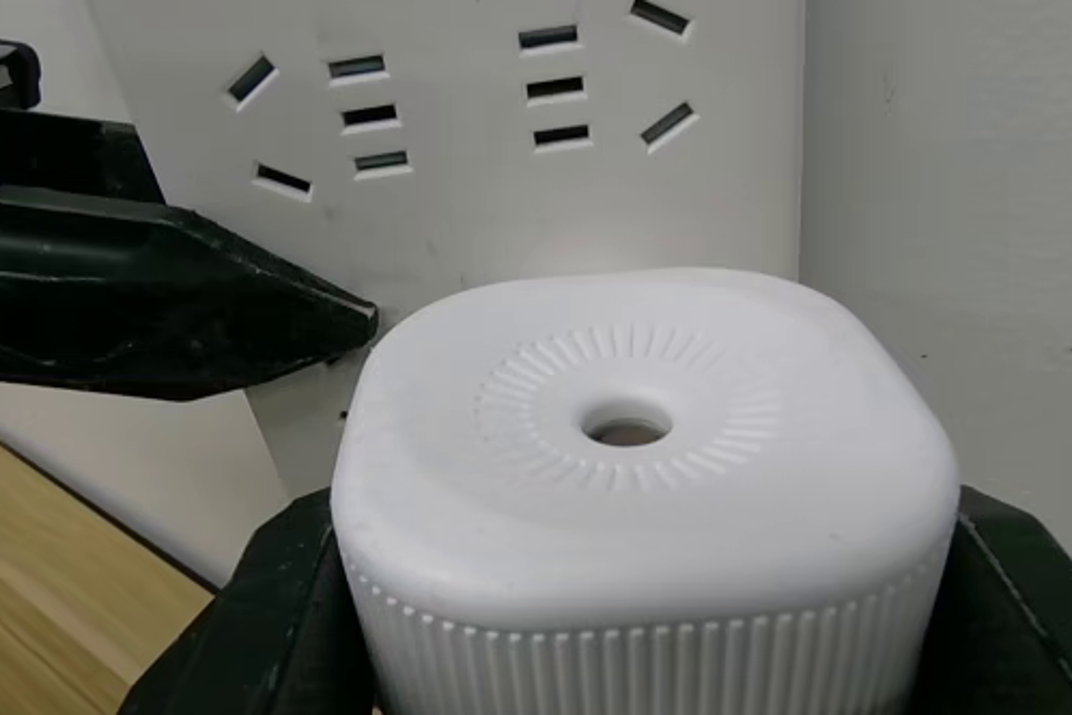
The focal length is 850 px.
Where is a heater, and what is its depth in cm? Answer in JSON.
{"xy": [638, 539], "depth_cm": 6.5}
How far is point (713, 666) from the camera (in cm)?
6.4
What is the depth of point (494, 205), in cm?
11.3
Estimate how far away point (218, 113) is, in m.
0.104
